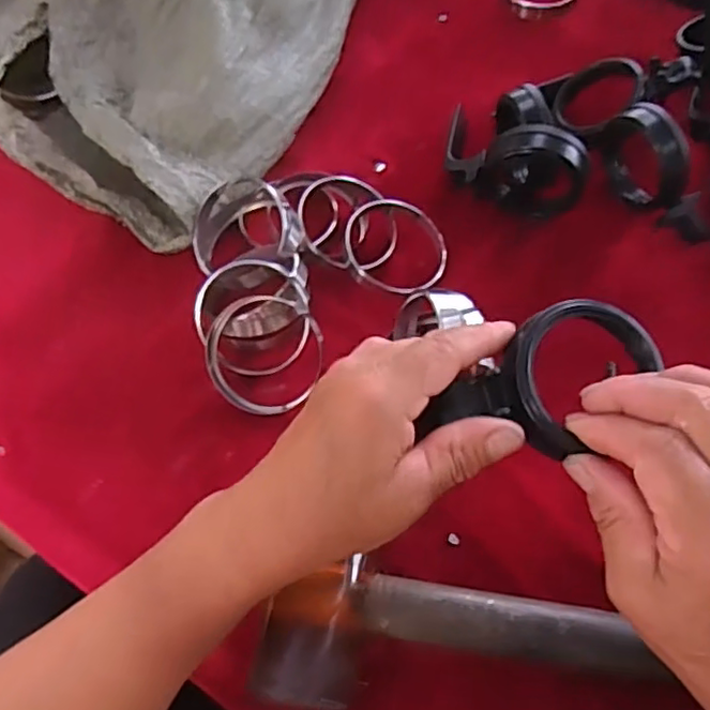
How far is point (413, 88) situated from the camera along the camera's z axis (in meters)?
0.60

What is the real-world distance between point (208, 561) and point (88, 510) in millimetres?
165

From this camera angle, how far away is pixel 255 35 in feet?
1.79

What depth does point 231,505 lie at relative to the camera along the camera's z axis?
0.28 m

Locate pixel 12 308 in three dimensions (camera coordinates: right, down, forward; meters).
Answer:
(-0.239, -0.031, 0.489)

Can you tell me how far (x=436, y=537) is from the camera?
1.233 feet

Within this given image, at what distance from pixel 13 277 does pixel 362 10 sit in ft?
1.28

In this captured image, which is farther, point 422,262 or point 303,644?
point 422,262

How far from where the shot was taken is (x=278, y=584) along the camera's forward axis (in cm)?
26.5

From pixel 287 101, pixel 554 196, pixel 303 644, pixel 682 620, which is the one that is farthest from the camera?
pixel 287 101

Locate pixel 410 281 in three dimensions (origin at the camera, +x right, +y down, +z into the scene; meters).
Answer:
(0.040, -0.051, 0.480)

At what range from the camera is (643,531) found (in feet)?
0.85

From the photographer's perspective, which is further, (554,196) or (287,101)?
(287,101)

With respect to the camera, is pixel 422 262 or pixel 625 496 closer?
pixel 625 496

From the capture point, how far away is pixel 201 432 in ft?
1.42

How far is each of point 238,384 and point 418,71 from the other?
34.9 cm

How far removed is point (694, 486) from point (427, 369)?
0.11 m

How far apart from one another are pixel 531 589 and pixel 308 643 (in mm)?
131

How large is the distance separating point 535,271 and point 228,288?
8.59 inches

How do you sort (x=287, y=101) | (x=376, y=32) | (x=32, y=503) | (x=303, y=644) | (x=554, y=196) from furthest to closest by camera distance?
(x=376, y=32) > (x=287, y=101) > (x=554, y=196) > (x=32, y=503) > (x=303, y=644)

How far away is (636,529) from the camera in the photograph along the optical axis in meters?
0.26

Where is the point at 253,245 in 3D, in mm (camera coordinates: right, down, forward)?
(-73, -78, 498)

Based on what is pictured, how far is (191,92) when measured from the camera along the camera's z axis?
50.7 centimetres
